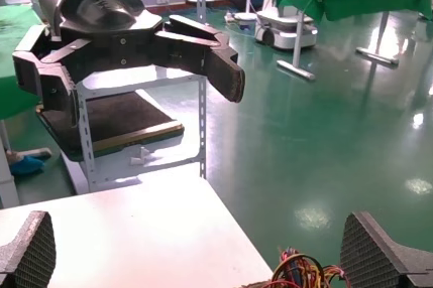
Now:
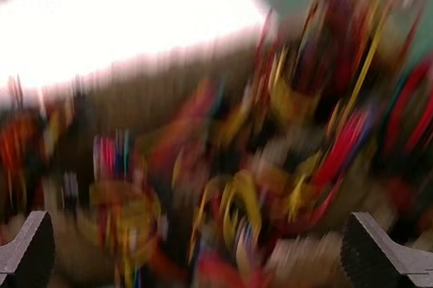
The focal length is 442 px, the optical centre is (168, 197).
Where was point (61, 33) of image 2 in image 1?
[69, 241]
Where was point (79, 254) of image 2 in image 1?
out of view
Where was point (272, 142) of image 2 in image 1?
out of view
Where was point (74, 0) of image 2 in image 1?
[83, 212]
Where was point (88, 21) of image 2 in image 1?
[94, 232]
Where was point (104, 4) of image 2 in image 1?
[109, 218]
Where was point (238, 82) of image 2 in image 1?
out of view
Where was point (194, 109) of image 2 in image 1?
out of view
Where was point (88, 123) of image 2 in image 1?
out of view
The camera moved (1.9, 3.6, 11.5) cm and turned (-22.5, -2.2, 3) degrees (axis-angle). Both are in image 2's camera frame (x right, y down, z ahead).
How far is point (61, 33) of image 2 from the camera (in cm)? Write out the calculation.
Match in image 1: (69, 241)
Lens distortion: small
Corrected for the turn = (69, 241) rotated by (22.5, 2.2, -3) degrees = (81, 69)
Shift in y = 69 - 33 = 36 px
Pixels from centre = 69 - 197 = -128 px
Depth = (focal length × move down - pixels from centre × move ahead) / shift = (442 × 3.6 - (-128) × 11.5) / 36 = (1591.2 - (-1472)) / 36 = 3063.2 / 36 = 85.1 cm
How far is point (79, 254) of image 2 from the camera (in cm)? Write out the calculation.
Match in image 1: out of view, so can't triangulate
Estimated depth ≈ 32.4 cm
